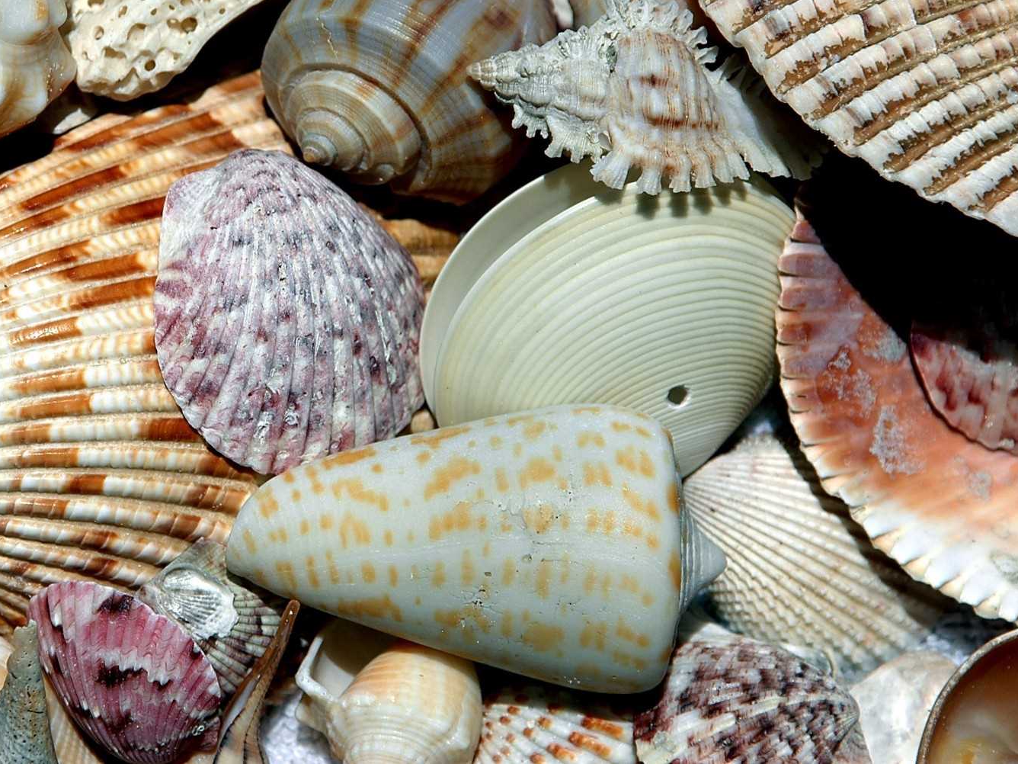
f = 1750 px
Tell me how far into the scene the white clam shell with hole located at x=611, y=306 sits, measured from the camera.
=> around 20 centimeters
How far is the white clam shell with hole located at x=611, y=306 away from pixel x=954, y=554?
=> around 5 centimeters
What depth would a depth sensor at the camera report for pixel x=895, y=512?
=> around 20 centimeters
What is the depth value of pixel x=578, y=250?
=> around 20 centimeters
